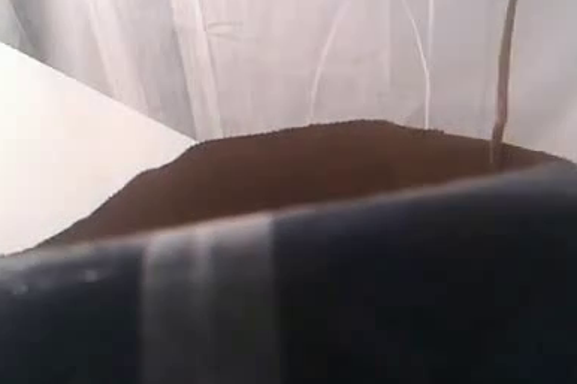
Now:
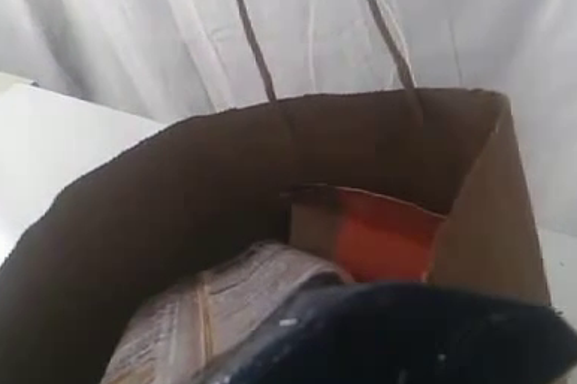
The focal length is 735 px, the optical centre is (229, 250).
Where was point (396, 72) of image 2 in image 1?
[411, 115]
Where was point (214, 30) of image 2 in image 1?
[212, 23]
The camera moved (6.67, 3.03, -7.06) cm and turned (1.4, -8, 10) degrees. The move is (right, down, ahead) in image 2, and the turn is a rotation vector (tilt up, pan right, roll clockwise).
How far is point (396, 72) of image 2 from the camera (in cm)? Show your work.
Same point in image 1: (411, 115)
Lens distortion: small
Without the rotation = (411, 115) rotated by (-1.4, 8, -10) degrees = (497, 88)
Disparity in x = 497 − 396 = 101 px
Pixels from centre = 497 − 229 = 268 px
Depth = (focal length × move right − pixels from centre × move ahead) / disparity = (735 × 6.67 − 268 × (-7.06)) / 101 = (4902.45 − (-1892.08)) / 101 = 6794.53 / 101 = 67.3 cm
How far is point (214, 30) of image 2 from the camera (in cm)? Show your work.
Same point in image 1: (212, 23)
Lens distortion: small
Without the rotation = (212, 23) rotated by (-1.4, 8, -10) degrees = (277, 39)
Disparity in x = 277 − 214 = 63 px
Pixels from centre = 277 − 229 = 48 px
Depth = (focal length × move right − pixels from centre × move ahead) / disparity = (735 × 6.67 − 48 × (-7.06)) / 63 = (4902.45 − (-338.88)) / 63 = 5241.33 / 63 = 83.2 cm
